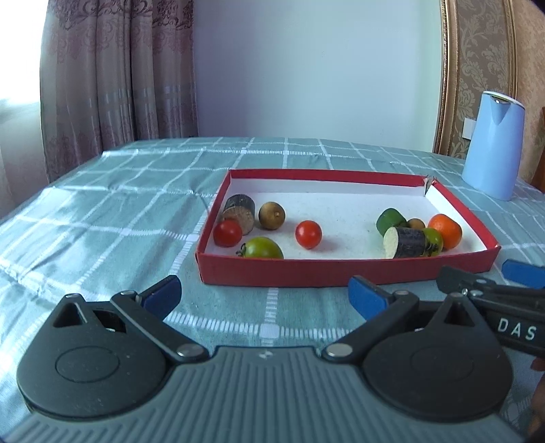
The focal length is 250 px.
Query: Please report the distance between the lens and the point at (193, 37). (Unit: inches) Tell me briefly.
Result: The depth of the point at (193, 37) is 42.6 in.
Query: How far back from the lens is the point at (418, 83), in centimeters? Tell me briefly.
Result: The camera sees the point at (418, 83) at a depth of 86.7 cm.
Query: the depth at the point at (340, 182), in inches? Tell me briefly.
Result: The z-distance from the camera to the point at (340, 182) is 13.9 in.
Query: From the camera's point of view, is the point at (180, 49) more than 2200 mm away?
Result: no
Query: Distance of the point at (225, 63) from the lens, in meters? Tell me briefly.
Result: Measured from the camera, the point at (225, 63) is 1.120 m away.
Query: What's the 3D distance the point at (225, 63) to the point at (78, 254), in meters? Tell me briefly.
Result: The distance from the point at (225, 63) to the point at (78, 254) is 1.213 m.
